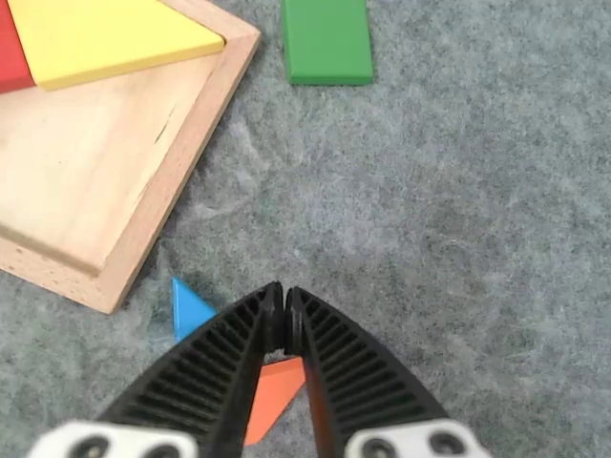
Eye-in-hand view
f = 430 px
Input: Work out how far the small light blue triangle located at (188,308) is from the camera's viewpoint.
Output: 154mm
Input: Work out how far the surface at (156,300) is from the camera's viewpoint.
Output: 161mm
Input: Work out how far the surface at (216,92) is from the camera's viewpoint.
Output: 167mm
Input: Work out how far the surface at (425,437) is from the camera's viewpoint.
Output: 74mm
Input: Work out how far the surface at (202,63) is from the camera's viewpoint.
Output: 172mm
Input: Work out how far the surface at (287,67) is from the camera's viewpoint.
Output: 177mm
